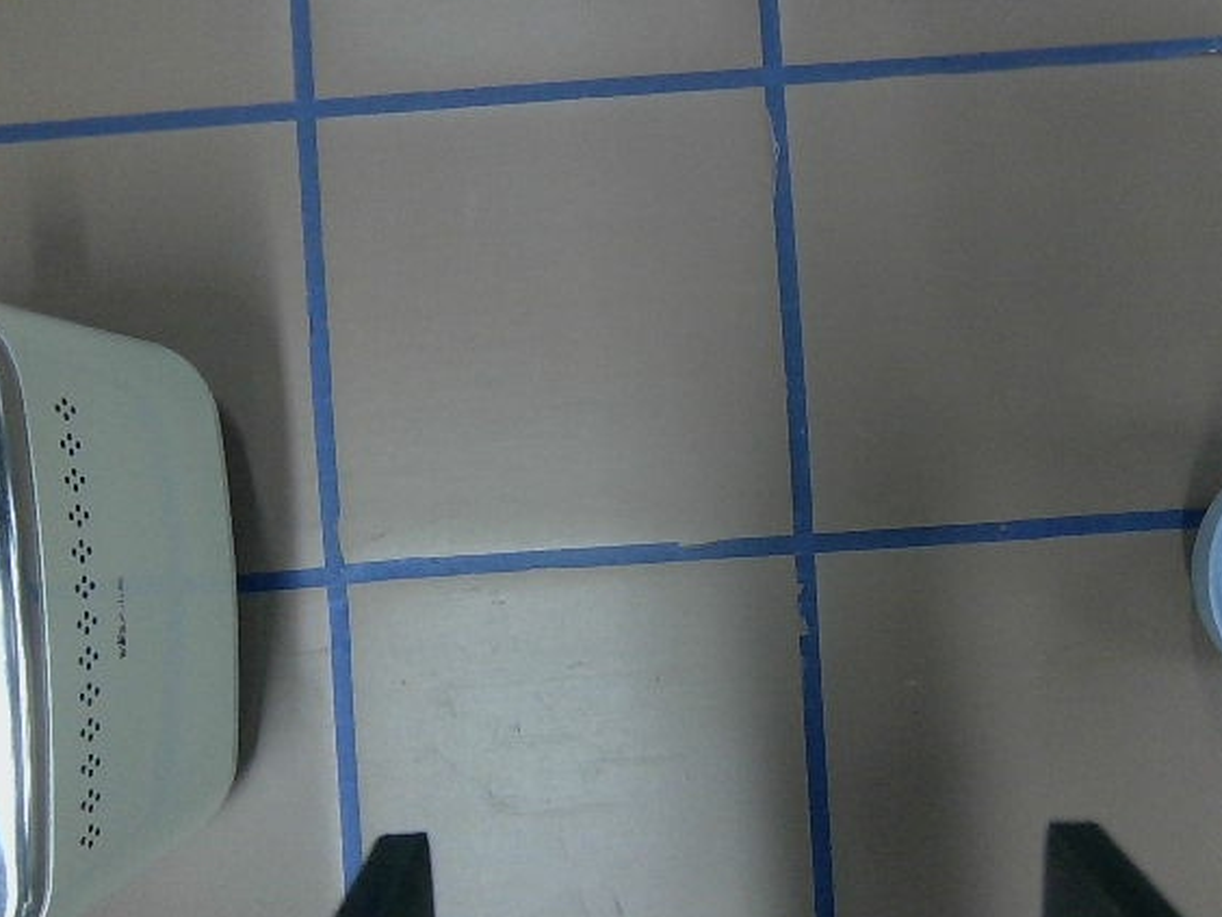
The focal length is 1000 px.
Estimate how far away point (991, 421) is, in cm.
51.2
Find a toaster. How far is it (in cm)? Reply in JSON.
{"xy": [107, 660], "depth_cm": 39.1}
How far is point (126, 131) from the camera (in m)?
0.518
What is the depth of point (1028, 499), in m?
0.513
